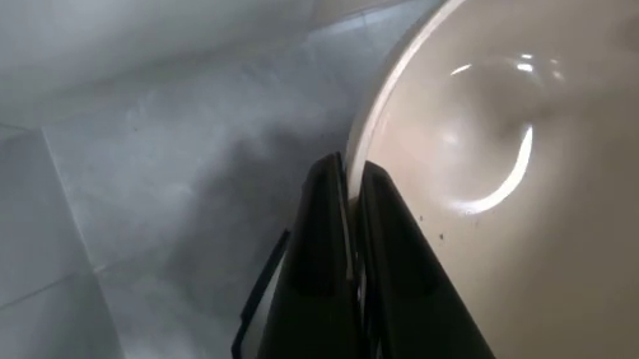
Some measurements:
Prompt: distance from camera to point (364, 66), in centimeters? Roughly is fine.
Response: ~71 cm.

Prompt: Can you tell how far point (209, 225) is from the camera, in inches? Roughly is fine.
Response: ~27 in.

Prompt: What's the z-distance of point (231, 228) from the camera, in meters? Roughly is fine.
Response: ~0.69 m.

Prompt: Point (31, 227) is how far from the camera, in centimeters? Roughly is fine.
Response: ~56 cm.

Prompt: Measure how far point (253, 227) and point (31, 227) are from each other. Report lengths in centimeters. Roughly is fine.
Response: ~32 cm.

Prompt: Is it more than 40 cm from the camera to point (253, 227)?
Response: Yes.

